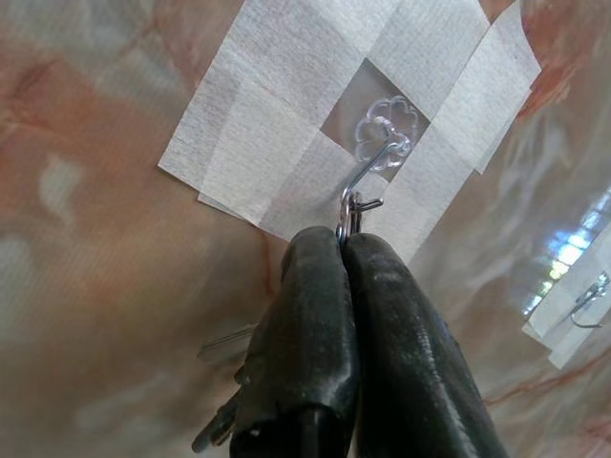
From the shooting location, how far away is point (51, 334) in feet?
0.321

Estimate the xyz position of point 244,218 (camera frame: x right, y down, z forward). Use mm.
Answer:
(-17, -2, 108)

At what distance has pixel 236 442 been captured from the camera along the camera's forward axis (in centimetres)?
6.1

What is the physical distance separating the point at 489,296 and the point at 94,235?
0.553 ft

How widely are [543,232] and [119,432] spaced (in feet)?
0.623

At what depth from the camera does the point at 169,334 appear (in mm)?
114

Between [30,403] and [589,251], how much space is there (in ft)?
0.827

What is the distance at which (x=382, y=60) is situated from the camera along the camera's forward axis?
10.4 cm

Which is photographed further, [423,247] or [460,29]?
[423,247]

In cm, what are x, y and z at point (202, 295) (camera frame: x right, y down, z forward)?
(-3.0, 2.0, 11.3)

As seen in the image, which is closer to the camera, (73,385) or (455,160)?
(73,385)

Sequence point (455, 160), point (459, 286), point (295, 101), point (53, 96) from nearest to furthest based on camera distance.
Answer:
point (53, 96)
point (295, 101)
point (455, 160)
point (459, 286)

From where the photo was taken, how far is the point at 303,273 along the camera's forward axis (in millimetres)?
83

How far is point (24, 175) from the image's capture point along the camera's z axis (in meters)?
0.081

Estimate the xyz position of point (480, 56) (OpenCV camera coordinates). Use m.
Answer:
(0.054, -0.052, 0.116)

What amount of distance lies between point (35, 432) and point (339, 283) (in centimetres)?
10.1

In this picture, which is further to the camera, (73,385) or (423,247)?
(423,247)

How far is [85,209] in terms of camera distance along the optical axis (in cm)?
8.9

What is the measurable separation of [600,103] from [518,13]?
66mm

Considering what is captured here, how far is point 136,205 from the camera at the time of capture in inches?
3.69

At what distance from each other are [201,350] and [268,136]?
0.230 ft

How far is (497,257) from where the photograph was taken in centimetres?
17.0

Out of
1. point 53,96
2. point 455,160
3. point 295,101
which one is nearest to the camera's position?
point 53,96
